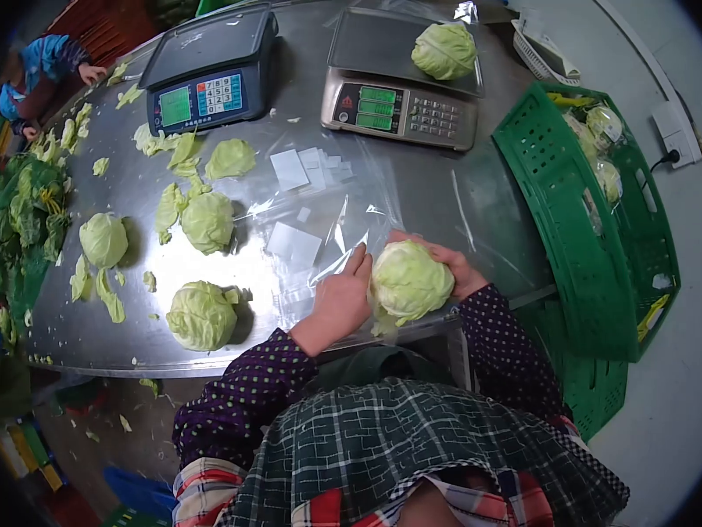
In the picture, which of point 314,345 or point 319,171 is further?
point 319,171

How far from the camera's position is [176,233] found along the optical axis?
508mm

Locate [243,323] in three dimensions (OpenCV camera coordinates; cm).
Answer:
(-21.6, 12.2, 50.3)

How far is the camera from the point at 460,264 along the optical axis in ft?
1.179

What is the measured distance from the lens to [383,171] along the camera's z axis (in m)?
0.532

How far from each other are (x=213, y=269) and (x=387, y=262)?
377 mm

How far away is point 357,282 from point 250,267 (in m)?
0.283

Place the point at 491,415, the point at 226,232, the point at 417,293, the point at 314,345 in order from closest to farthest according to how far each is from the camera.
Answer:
1. the point at 491,415
2. the point at 314,345
3. the point at 417,293
4. the point at 226,232

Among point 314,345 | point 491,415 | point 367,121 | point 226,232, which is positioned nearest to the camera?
point 491,415

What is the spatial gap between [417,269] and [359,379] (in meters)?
0.172

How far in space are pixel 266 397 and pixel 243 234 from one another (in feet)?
1.044

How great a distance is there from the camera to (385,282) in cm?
34.6

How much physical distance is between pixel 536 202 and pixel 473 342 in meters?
0.372

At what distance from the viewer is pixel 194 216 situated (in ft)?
1.328

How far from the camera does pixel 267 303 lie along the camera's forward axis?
52.5cm

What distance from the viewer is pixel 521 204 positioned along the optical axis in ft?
1.848

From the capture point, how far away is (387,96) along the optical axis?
1.585 ft

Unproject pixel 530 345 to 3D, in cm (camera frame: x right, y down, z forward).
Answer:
(26.4, 12.3, 32.1)

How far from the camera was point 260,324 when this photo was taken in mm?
520

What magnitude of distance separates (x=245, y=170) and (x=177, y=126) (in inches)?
9.56

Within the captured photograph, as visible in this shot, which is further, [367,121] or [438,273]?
[367,121]

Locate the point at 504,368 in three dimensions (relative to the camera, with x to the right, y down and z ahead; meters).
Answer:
(0.227, 0.158, 0.333)

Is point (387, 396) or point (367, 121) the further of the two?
point (367, 121)
